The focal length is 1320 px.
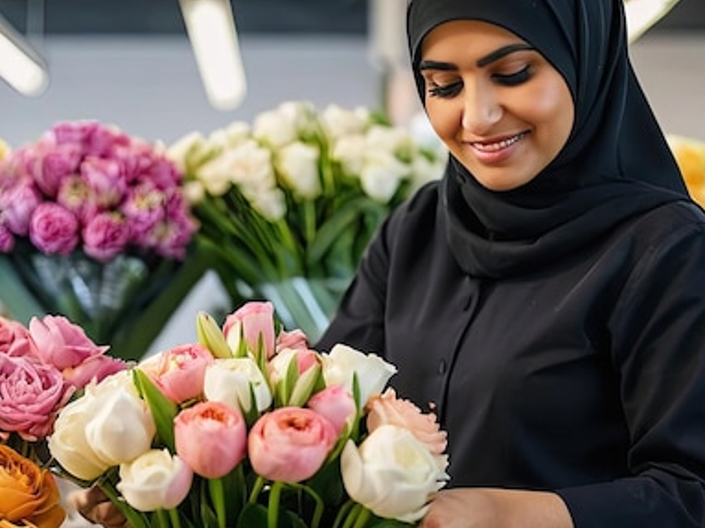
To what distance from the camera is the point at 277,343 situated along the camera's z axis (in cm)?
101

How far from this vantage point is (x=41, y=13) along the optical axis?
28.8 ft

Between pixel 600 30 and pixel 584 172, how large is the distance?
0.14 meters

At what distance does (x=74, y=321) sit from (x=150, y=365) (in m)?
0.90

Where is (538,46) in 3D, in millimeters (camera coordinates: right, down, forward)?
(164, -192, 1174)

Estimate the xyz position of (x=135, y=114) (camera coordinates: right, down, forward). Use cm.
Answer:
(-149, -103, 901)

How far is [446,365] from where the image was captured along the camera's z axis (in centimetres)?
133

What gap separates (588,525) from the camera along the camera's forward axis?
1091 mm

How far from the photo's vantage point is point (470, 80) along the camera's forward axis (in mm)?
1185

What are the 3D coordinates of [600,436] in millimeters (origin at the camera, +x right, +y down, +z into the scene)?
(228, 159, 1223)

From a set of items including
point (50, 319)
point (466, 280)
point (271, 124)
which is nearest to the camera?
point (50, 319)

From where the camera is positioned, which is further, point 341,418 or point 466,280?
point 466,280

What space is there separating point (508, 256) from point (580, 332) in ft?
0.42

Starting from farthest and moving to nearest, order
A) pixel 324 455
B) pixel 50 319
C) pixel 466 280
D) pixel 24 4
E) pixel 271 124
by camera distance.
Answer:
pixel 24 4, pixel 271 124, pixel 466 280, pixel 50 319, pixel 324 455

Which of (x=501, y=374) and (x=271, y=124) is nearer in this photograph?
(x=501, y=374)

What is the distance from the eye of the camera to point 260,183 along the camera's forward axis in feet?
6.23

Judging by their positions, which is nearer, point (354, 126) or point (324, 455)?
point (324, 455)

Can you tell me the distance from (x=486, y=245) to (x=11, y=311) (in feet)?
2.76

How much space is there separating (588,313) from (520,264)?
11 cm

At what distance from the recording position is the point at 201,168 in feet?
6.42

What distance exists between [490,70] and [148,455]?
0.51m

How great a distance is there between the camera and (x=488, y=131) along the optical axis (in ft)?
3.94

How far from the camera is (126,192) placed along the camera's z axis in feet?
6.00
